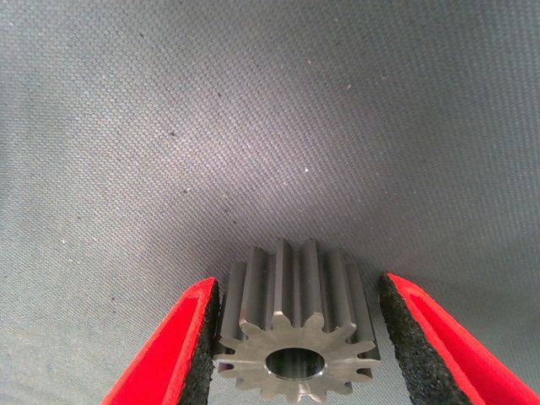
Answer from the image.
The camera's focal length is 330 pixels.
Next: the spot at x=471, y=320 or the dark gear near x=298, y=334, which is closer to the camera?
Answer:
the dark gear near x=298, y=334
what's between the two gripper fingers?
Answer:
a toothed metal gear
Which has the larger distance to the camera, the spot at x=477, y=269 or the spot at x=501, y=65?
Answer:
the spot at x=477, y=269
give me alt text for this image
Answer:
Metal pinion gear between red and black gripper fingers above grey fabric-like material.
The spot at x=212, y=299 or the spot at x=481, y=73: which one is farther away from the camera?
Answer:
the spot at x=212, y=299
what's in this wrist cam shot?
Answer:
A grey metal spur gear with a hole through its center sits between two red and black gripper fingers, over a grey woven-textured surface.
